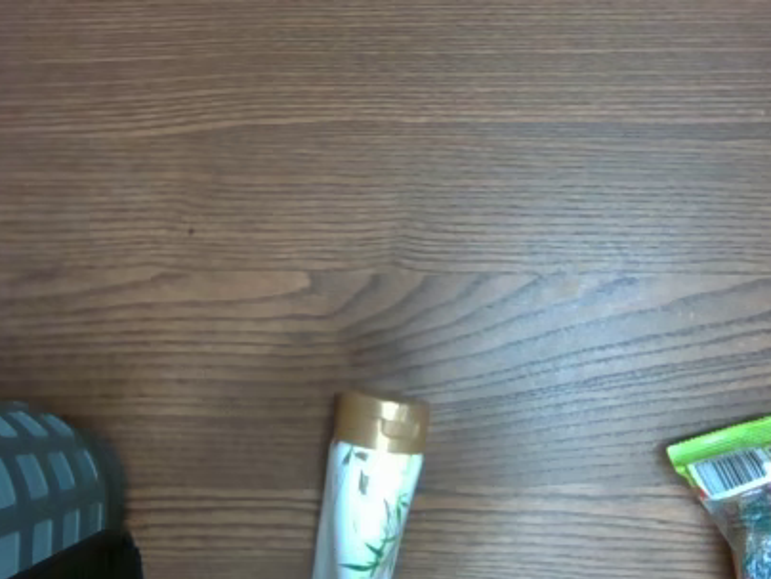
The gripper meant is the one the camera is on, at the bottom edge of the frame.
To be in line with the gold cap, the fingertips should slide 37 mm left.
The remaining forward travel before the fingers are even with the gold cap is 185 mm.
